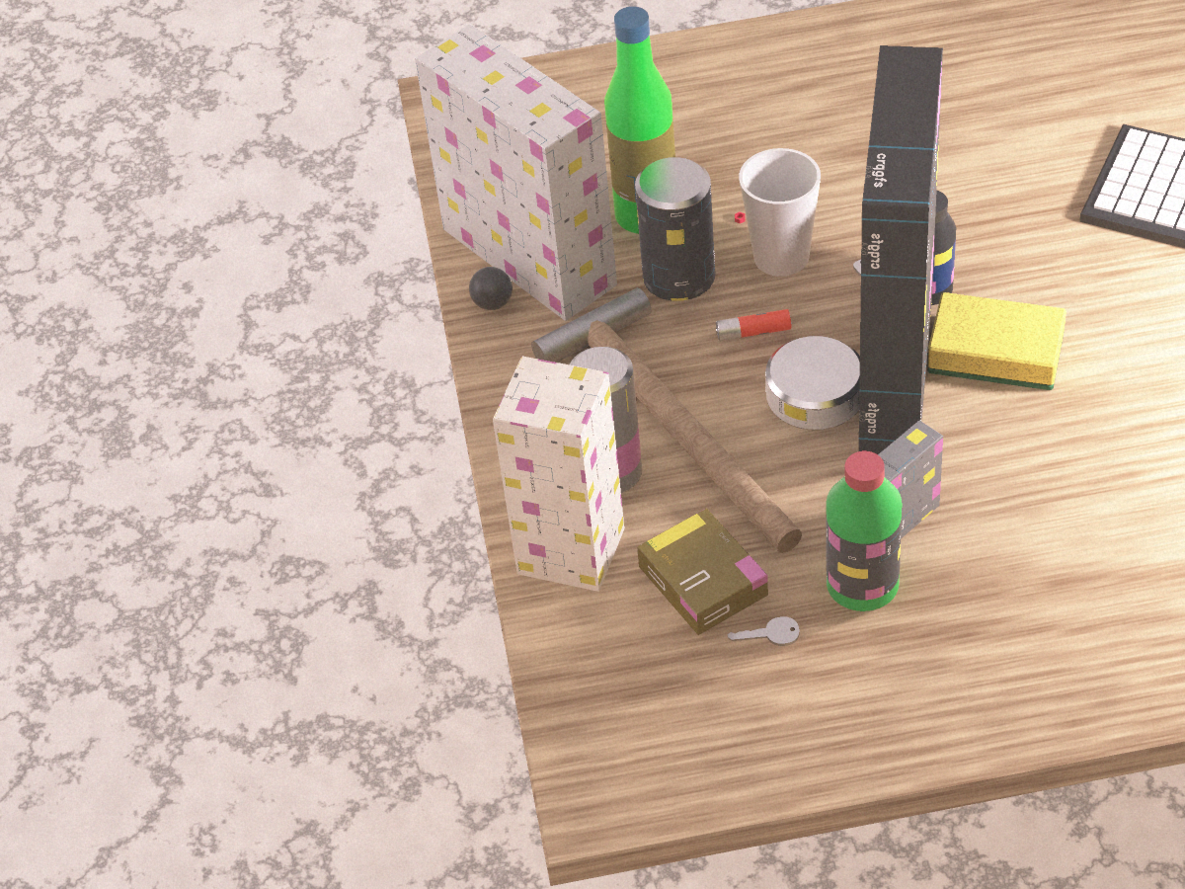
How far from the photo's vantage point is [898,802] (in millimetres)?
1817

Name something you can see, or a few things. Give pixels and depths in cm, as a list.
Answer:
- box (898, 242): 183.6 cm
- can (814, 382): 204.9 cm

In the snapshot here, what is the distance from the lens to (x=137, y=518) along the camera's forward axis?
296.3cm

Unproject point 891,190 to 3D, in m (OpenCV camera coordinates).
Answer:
(0.226, -0.192, 1.819)

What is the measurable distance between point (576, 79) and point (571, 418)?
2.133 feet

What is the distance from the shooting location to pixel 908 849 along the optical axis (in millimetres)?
2576

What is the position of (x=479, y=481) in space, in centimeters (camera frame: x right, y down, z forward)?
(-9.6, 3.2, 205.0)

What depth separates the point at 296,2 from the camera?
3.604m

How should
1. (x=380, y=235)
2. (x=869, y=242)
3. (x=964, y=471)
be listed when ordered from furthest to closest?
(x=380, y=235) → (x=964, y=471) → (x=869, y=242)

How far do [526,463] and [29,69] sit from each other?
1940mm

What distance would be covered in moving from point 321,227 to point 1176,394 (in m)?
1.521

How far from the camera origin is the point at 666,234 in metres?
2.105

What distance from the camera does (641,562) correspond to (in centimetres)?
196.5

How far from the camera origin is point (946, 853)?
8.430ft

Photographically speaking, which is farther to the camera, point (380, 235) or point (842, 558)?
point (380, 235)

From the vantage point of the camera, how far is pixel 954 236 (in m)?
2.100

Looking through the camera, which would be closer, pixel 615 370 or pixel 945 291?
pixel 615 370

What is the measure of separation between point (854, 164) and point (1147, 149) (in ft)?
0.888
